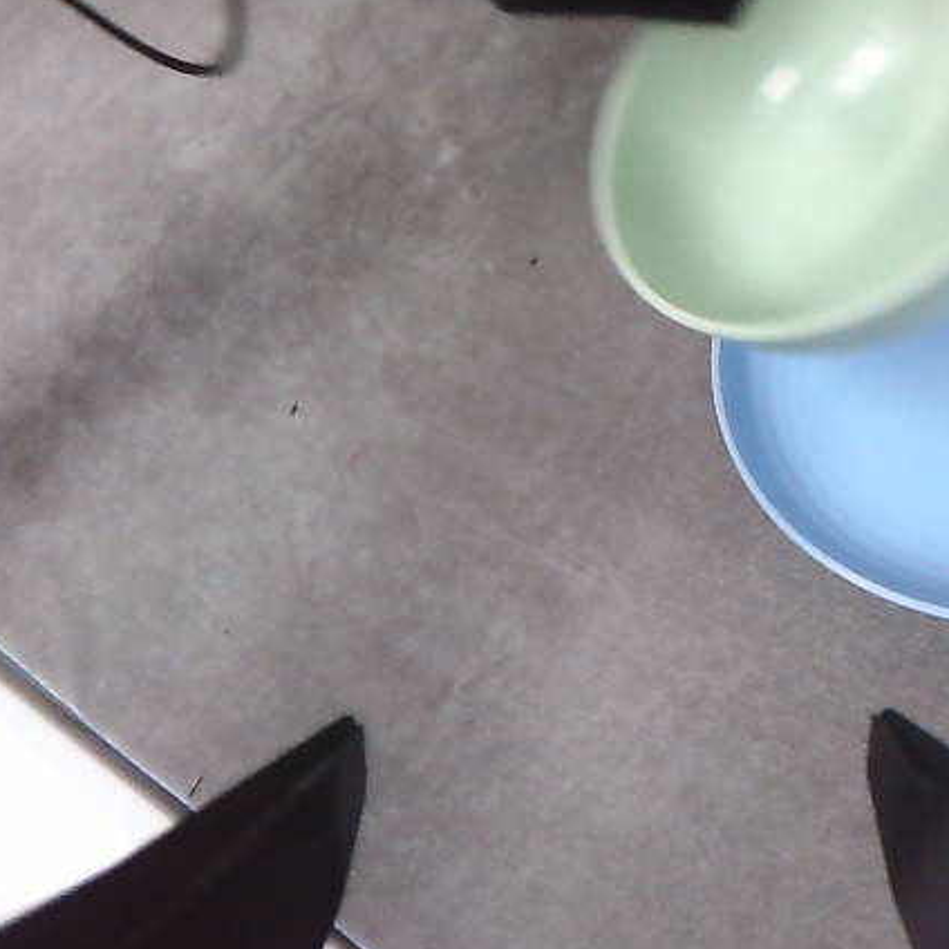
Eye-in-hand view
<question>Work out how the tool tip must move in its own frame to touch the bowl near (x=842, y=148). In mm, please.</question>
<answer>For the tool tip to get to the bowl near (x=842, y=148), move it 68 millimetres right, 62 millimetres up and 219 millimetres forward.</answer>
